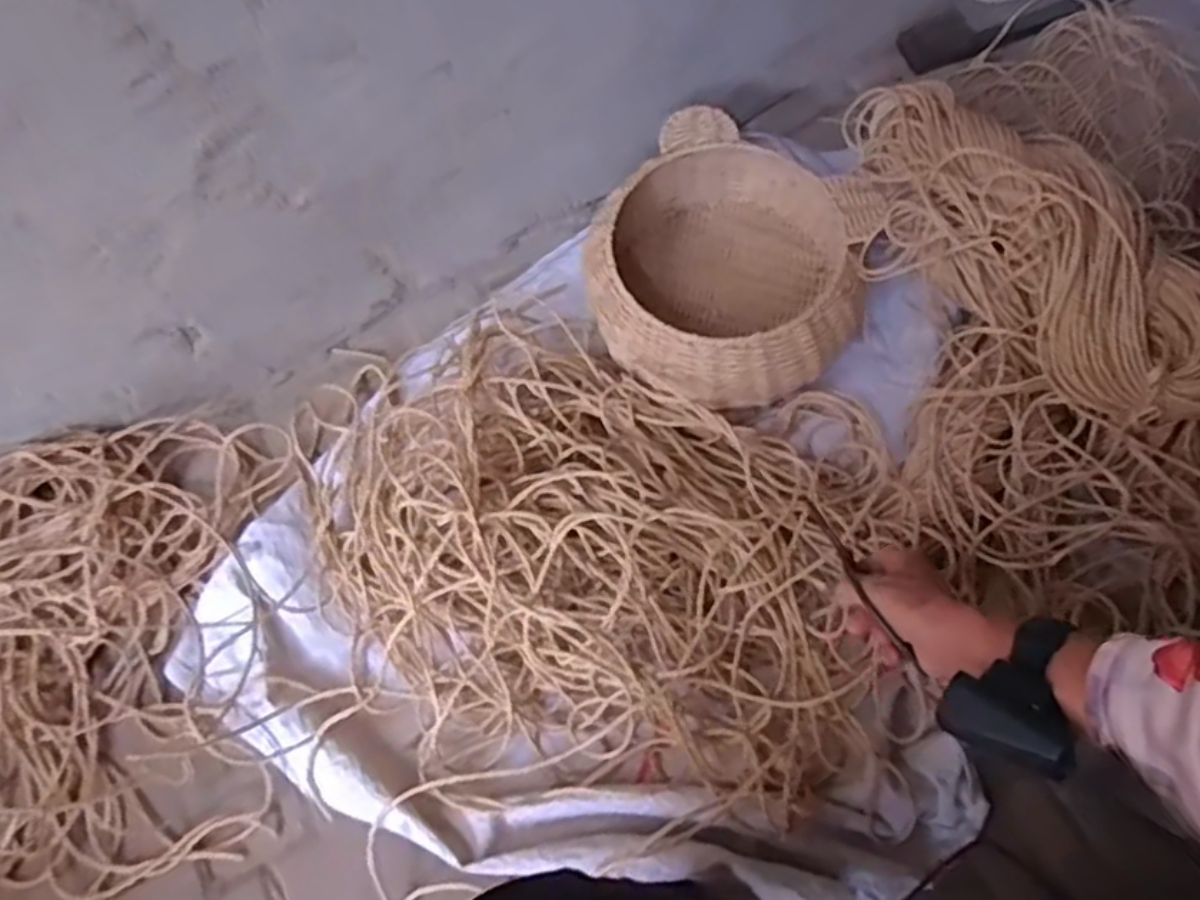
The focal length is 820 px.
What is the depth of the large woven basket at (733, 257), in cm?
93.6
